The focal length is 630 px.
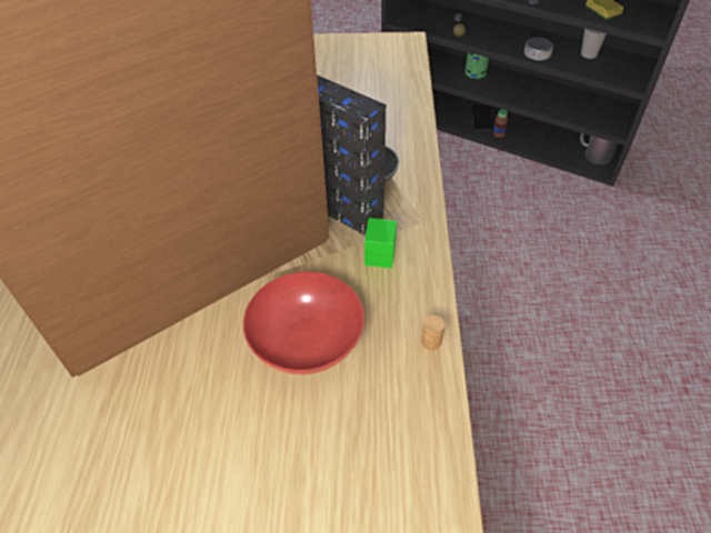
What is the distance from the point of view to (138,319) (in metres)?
0.960

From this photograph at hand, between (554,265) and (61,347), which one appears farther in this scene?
(554,265)

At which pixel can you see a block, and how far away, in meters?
[380, 243], 1.040 meters

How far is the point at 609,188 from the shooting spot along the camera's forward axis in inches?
83.66

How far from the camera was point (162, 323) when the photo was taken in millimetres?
1000

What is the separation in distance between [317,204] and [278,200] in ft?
0.283

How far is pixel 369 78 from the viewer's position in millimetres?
1457

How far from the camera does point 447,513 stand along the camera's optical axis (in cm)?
81.8

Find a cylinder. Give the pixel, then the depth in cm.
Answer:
(432, 332), 94.0 cm

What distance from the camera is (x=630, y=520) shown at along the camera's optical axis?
1.425 m

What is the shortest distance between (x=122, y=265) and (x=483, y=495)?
3.337ft

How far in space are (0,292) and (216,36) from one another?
2.089 ft

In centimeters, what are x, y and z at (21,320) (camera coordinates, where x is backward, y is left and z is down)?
(-103.1, 55.0, 8.9)

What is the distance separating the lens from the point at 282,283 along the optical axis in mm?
1012

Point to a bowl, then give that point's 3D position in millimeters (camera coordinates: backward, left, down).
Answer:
(303,322), at (-1012, 84, 91)

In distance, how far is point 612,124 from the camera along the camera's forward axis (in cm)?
204.5

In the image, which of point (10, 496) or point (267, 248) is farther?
point (267, 248)

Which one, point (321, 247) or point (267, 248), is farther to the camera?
point (321, 247)

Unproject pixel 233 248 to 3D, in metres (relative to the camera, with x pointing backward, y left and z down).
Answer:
(-0.990, 0.193, -0.029)

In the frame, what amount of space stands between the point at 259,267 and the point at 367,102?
0.325 m
